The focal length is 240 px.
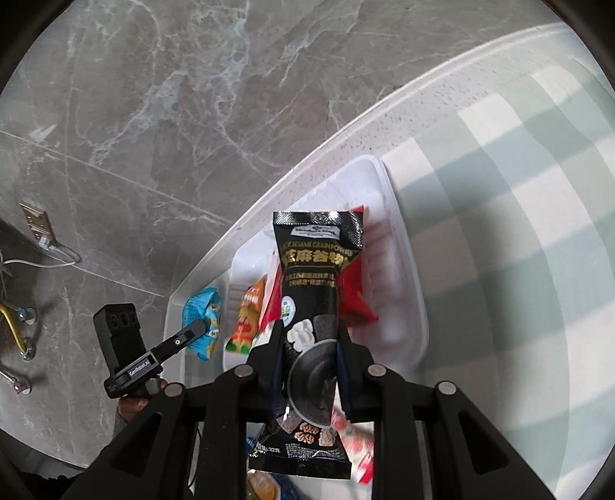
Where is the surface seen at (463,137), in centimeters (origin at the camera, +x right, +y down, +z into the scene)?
(14.2, -11.7, 15.9)

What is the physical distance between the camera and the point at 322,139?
0.222 m

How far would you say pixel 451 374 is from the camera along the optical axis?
0.416ft

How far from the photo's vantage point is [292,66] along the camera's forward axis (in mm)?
148

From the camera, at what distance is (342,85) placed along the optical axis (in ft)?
0.542

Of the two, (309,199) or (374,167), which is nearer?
(374,167)

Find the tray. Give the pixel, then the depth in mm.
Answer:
(408, 265), 150 mm

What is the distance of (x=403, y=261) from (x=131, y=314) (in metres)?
0.355

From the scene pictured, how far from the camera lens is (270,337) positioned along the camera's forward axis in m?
0.104

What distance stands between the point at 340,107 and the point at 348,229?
0.143 metres

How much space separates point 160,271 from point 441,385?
0.580 meters

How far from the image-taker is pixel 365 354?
90 mm

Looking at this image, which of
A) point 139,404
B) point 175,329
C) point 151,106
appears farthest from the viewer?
point 175,329

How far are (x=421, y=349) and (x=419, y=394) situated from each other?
6.7 cm

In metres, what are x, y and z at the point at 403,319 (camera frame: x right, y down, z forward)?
(0.070, 0.040, 0.160)

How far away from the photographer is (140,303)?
1.887 ft

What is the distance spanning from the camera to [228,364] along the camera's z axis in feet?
0.969

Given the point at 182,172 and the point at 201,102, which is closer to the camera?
the point at 201,102
